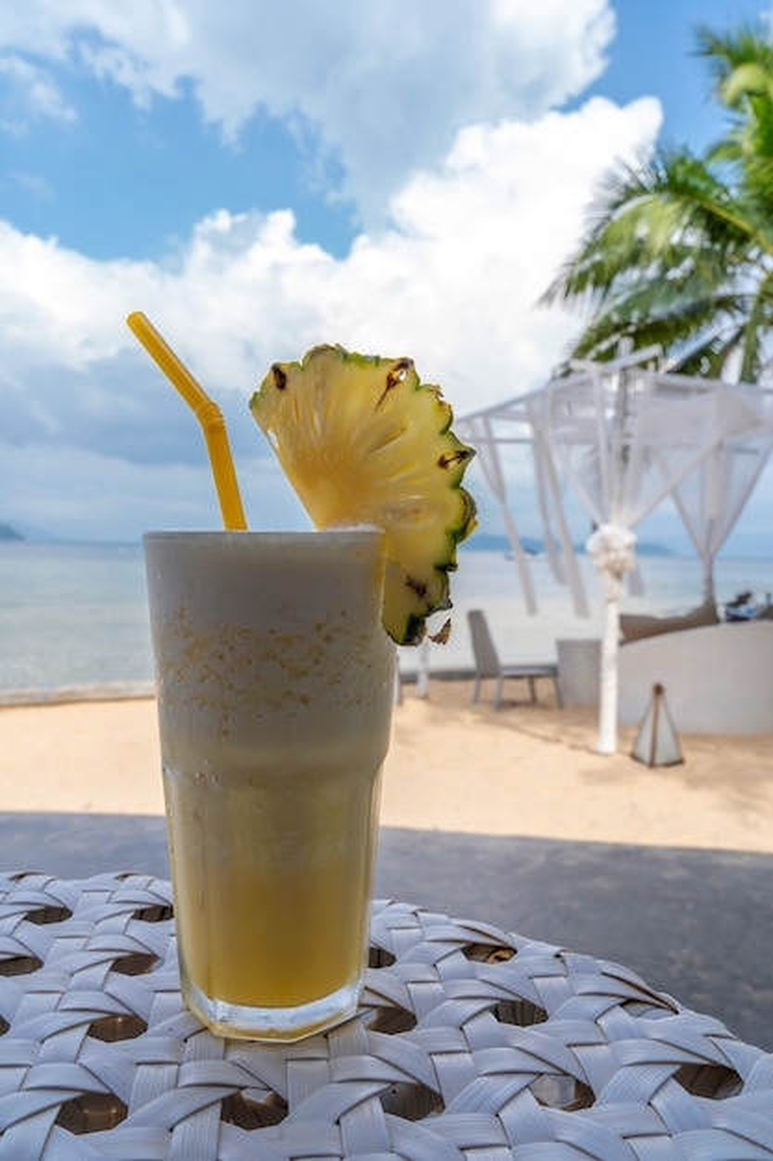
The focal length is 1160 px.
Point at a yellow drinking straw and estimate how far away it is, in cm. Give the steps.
Position in the image: (202, 416)
Edge pixels: (139, 310), (245, 527)
Apparent size = sqrt((245 - 139)^2 + (527 - 310)^2) = 242 px
Real size ≈ 7.9 cm
Distance from the camera = focal length * real size / apparent size = 1160 * 7.9 / 242 = 37.9 cm
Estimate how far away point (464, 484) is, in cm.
32.5
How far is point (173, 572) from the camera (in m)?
0.352
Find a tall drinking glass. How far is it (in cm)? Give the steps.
Position in the image: (271, 766)
Edge pixels: (267, 533), (275, 1037)
Apparent size = sqrt((275 - 267)^2 + (1037 - 533)^2) = 504 px
Real size ≈ 15.5 cm
Distance from the camera = focal length * real size / apparent size = 1160 * 15.5 / 504 = 35.7 cm
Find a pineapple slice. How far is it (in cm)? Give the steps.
Position in the image: (377, 466)
Edge pixels: (310, 351), (440, 637)
Apparent size = sqrt((440 - 310)^2 + (637 - 351)^2) = 314 px
Real size ≈ 9.2 cm
Distance from the camera = focal length * real size / apparent size = 1160 * 9.2 / 314 = 34.0 cm
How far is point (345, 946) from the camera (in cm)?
36.7
